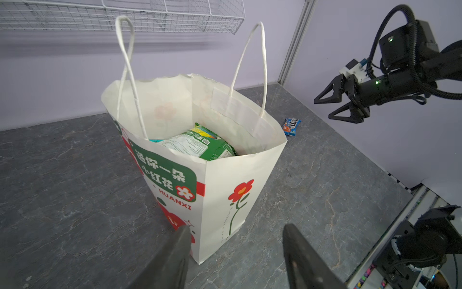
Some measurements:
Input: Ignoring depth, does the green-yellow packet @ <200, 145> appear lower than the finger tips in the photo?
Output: No.
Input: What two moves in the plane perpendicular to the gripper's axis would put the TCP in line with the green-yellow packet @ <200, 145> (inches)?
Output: It's 2.1 in left and 1.4 in down in the gripper's frame.
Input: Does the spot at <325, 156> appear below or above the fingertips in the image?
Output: The spot at <325, 156> appears above the fingertips in the image.
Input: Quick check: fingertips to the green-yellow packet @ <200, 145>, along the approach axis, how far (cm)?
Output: The green-yellow packet @ <200, 145>: 17.4 cm.
